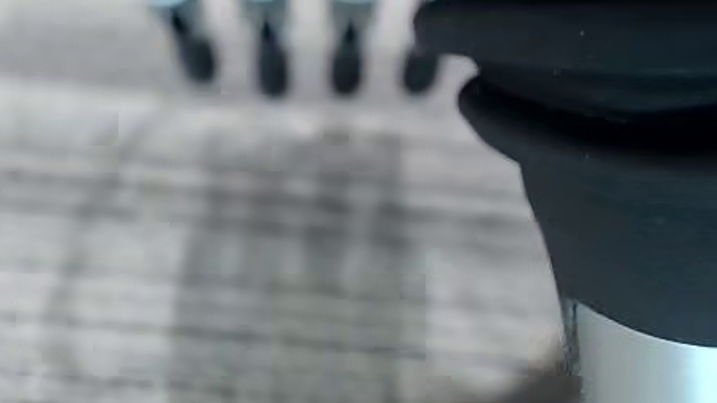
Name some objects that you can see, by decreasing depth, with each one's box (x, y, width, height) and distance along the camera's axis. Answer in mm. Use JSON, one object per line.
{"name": "black plastic part", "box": [402, 46, 38, 50], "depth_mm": 201}
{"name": "black plastic part", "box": [331, 26, 34, 72], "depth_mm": 181}
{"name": "black plastic part", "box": [256, 24, 34, 75], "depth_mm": 174}
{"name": "black plastic part", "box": [170, 11, 48, 74], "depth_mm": 165}

